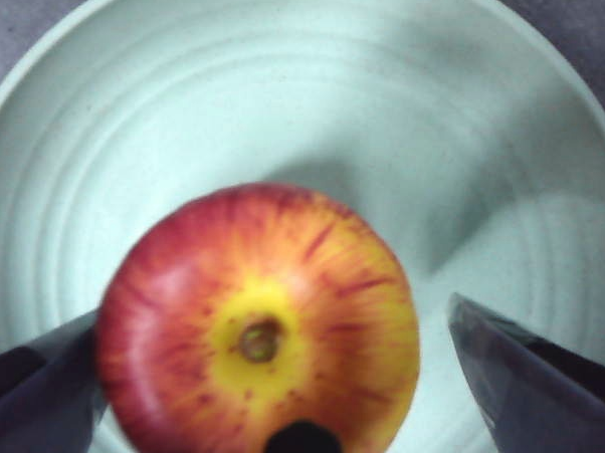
Operator: Is the apple at pixel <257, 315> less than 3.5 centimetres away from the gripper tips or not?
Robot: nope
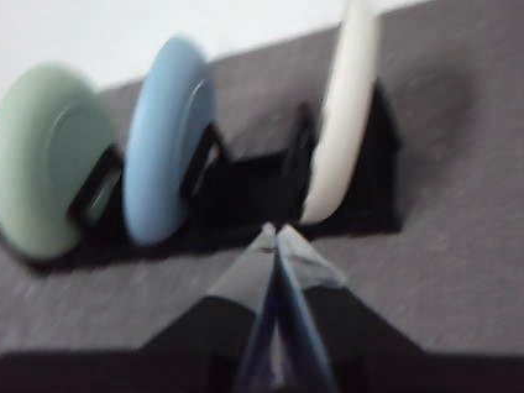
Operator: Is the blue plate at pixel <173, 114> less than 20 centimetres away from the gripper tips or not?
Robot: nope
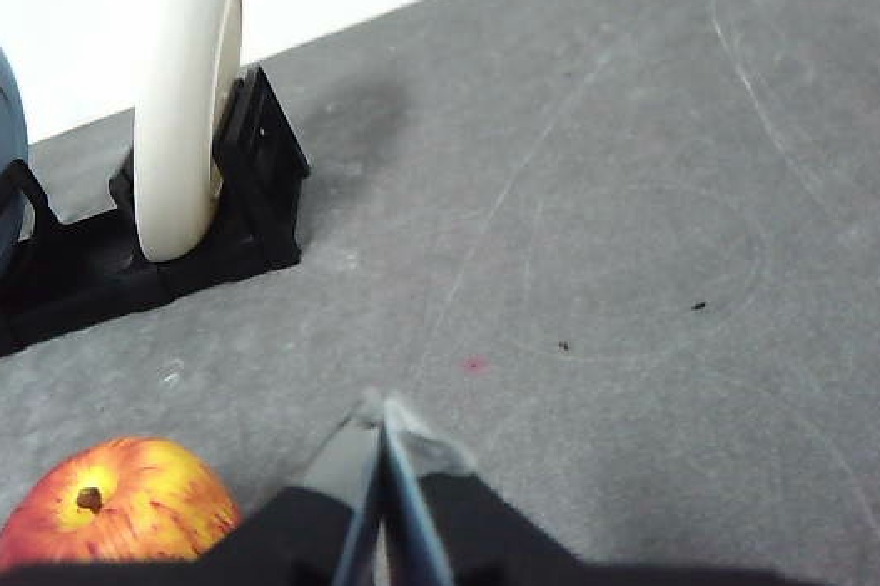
Operator: Is the apple at pixel <131, 498> less than 20 centimetres away from the gripper tips or not?
Robot: yep
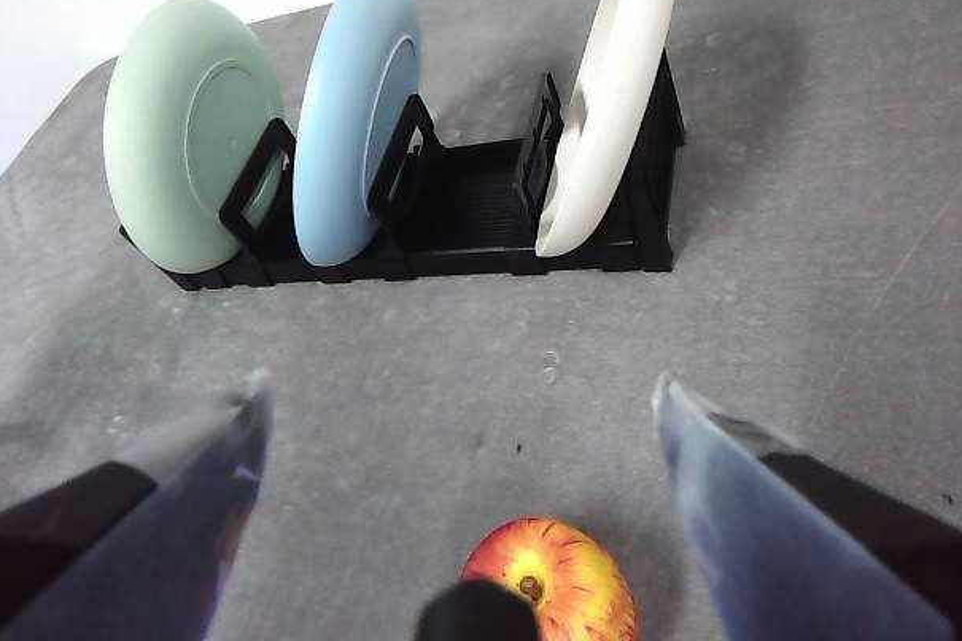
Operator: Is the blue plate at pixel <364, 69> less than 15 centimetres away from the gripper tips or not?
Robot: nope
